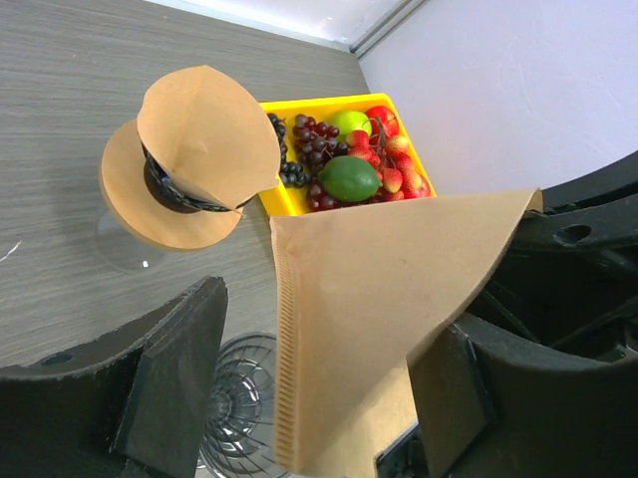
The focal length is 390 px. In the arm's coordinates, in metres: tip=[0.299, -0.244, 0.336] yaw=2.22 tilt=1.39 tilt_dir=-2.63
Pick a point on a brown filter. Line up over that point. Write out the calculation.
Brown filter: pixel (375, 278)
Spot straight below the gripper: (311, 288)
Offset right in the image ≈ 0.001 m
Offset up in the image ≈ -0.005 m (measured parallel to the ground, though from here the point appears above the landing spot)
Image right, in the arm's axes = (cos(yaw), sin(yaw)) = (cos(2.22), sin(2.22)) = (-0.605, 0.797)
Image up, in the arm's axes = (-sin(yaw), cos(yaw)) = (-0.797, -0.605)
Move = offset right × image right + offset up × image up = 0.001 × (-0.605, 0.797) + (-0.005) × (-0.797, -0.605) = (0.003, 0.004) m
Target = tip + move = (0.299, -0.244) + (0.003, 0.004) = (0.302, -0.240) m
Distance to move = √(0.003² + 0.004²) = 0.005 m
Lined up before the move (within 0.02 m)? 0.005 < 0.02, so yes
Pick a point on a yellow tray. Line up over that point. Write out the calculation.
Yellow tray: pixel (282, 201)
Spot straight below the gripper: (311, 288)
Offset right in the image ≈ 0.150 m (measured parallel to the ground, though from here the point appears left of the landing spot)
Offset up in the image ≈ 0.225 m
Image right, in the arm's axes = (cos(yaw), sin(yaw)) = (cos(2.22), sin(2.22)) = (-0.605, 0.797)
Image up, in the arm's axes = (-sin(yaw), cos(yaw)) = (-0.797, -0.605)
Move = offset right × image right + offset up × image up = 0.150 × (-0.605, 0.797) + 0.225 × (-0.797, -0.605) = (-0.270, -0.017) m
Target = tip + move = (0.299, -0.244) + (-0.270, -0.017) = (0.029, -0.261) m
Distance to move = √((-0.270)² + (-0.017)²) = 0.271 m
Lined up before the move (within 0.02 m)? 0.271 ≥ 0.02, so no
